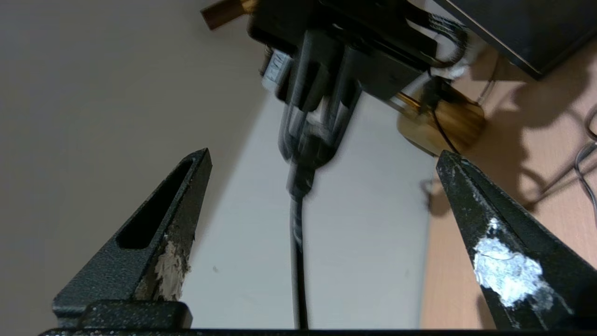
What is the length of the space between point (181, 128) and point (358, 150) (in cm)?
29.8

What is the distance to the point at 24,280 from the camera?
1.014ft

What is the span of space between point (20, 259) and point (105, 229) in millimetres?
77

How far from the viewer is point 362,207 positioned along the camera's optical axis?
0.51 meters

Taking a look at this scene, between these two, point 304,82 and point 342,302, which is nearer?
point 304,82

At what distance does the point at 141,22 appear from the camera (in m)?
0.46

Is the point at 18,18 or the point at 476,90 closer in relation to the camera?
the point at 18,18

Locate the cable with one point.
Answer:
(298, 252)

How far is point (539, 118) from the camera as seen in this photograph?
0.45m

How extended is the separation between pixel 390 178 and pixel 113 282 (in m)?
0.53

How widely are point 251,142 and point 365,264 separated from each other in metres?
0.26

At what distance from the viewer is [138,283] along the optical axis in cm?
6.8

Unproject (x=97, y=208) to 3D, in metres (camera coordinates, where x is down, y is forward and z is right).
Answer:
(0.041, 0.355, -0.234)

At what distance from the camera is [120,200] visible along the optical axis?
0.37 m

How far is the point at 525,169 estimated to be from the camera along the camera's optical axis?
0.44 metres

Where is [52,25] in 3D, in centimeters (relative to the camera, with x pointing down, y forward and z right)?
(-19.5, 40.3, -32.4)

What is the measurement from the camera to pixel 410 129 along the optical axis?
568mm

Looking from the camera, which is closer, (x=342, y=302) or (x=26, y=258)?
(x=26, y=258)
